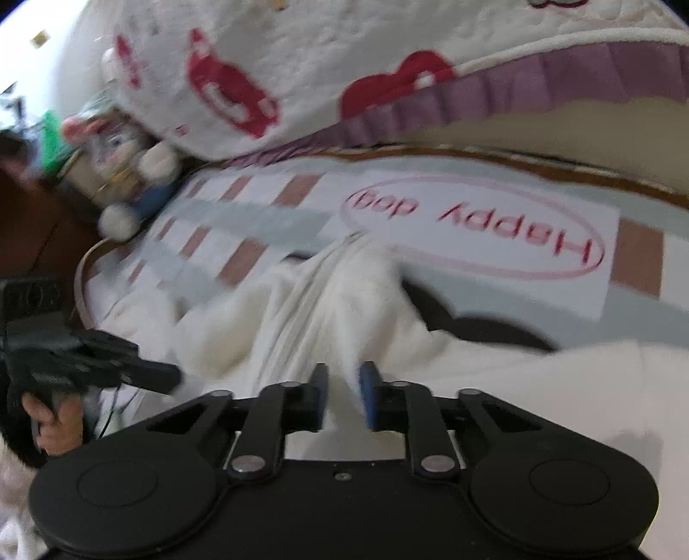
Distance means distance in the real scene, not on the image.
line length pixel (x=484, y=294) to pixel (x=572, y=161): 168 mm
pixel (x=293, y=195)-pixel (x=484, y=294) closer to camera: pixel (x=484, y=294)
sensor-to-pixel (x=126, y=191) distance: 736 mm
